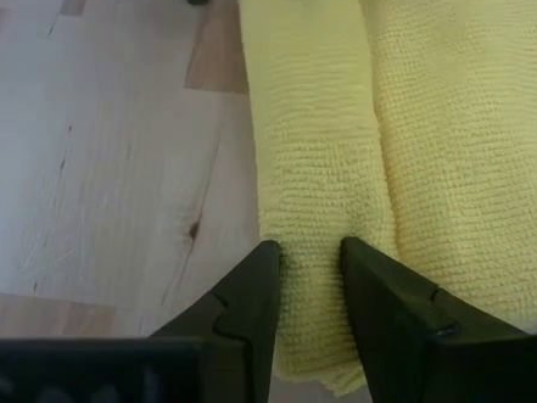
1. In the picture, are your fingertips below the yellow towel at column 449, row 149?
yes
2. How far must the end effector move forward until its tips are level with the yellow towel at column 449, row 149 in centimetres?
0.8 centimetres
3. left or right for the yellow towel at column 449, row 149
right
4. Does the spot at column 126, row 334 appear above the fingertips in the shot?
no
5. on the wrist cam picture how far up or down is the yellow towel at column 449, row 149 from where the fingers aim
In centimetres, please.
2.7 centimetres up
